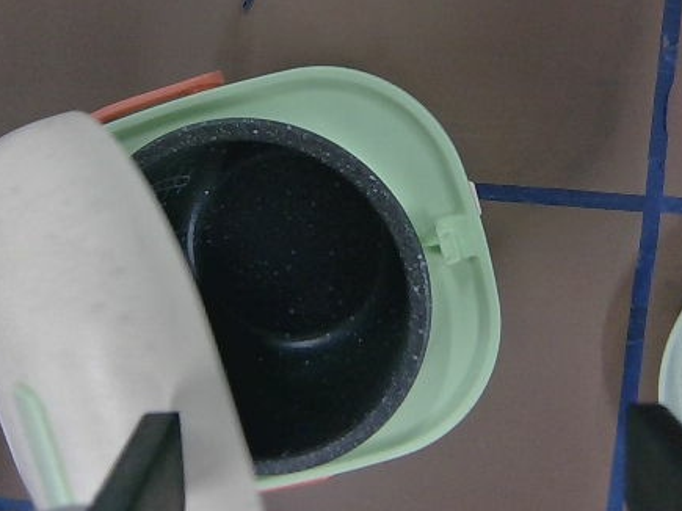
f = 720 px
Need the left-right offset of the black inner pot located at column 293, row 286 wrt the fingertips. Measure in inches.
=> Left: 1.6 inches
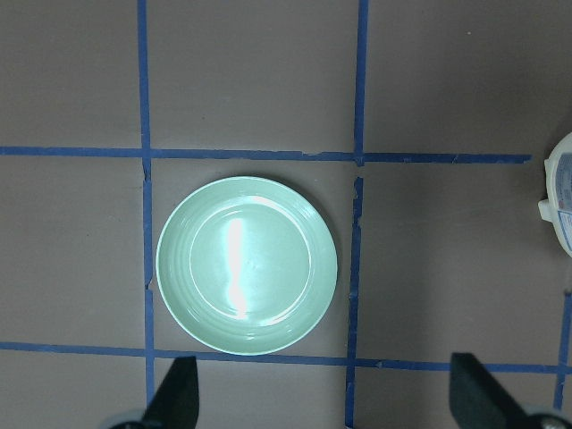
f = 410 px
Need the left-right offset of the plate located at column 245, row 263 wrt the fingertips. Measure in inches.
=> Left: 2.5 inches
